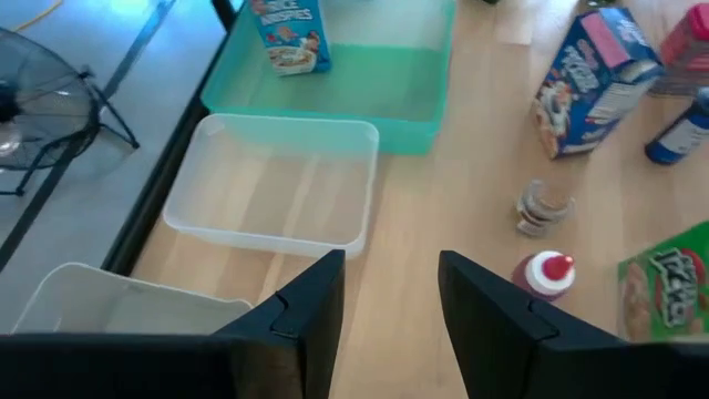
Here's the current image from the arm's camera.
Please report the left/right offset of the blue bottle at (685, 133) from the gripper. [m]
Right by 0.288 meters.
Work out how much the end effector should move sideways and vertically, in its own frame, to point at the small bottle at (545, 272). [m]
Right by 0.114 meters, then down by 0.069 meters.
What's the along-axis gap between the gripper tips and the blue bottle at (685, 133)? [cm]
23.1 centimeters.
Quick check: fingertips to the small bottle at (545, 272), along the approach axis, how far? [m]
0.111 meters.
